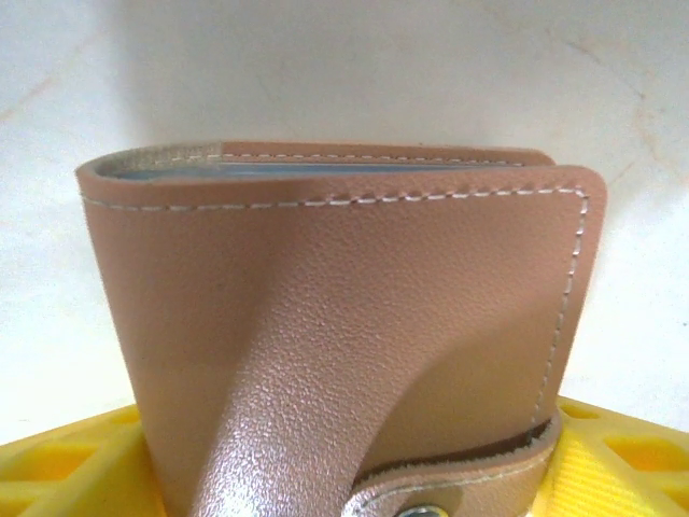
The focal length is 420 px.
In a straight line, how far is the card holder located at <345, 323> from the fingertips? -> 4.4 cm
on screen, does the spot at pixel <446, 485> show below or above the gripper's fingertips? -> below
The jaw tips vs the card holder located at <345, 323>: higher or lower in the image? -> lower
